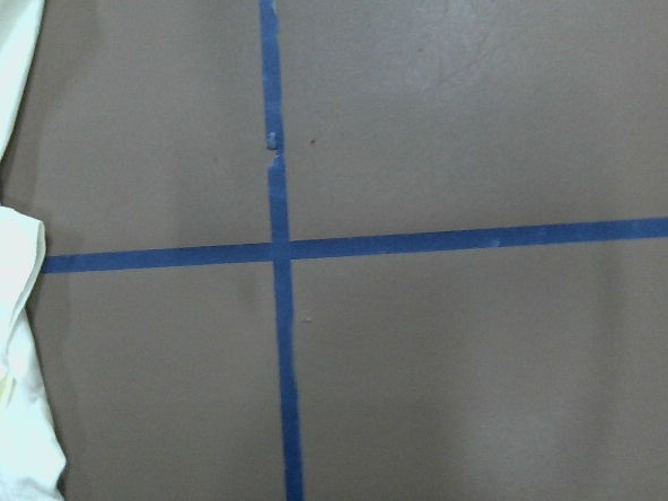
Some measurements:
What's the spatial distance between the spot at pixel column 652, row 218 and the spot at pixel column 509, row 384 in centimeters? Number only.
10.7
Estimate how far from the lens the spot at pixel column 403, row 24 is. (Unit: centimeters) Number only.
26.8
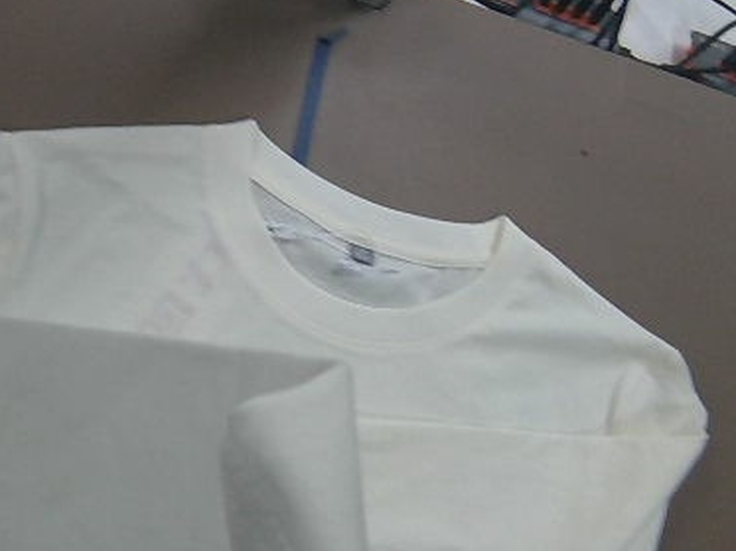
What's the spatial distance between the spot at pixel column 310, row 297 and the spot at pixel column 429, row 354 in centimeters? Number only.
7.7
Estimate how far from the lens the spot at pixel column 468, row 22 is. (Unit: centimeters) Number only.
58.4
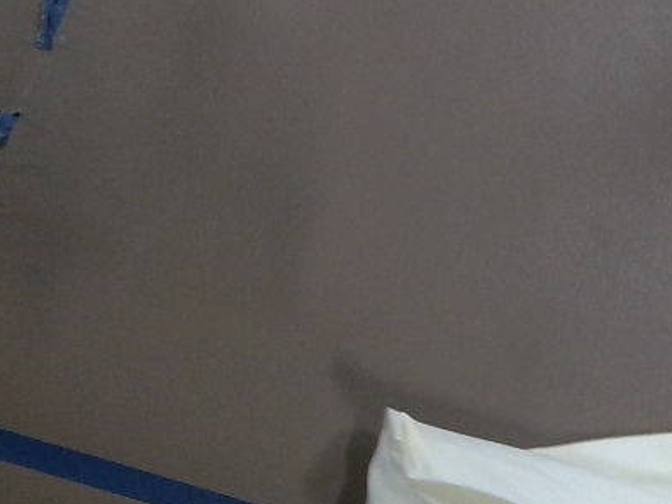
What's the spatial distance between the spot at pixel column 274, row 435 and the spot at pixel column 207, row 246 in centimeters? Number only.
7.5
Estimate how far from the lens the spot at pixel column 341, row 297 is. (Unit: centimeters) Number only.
30.6
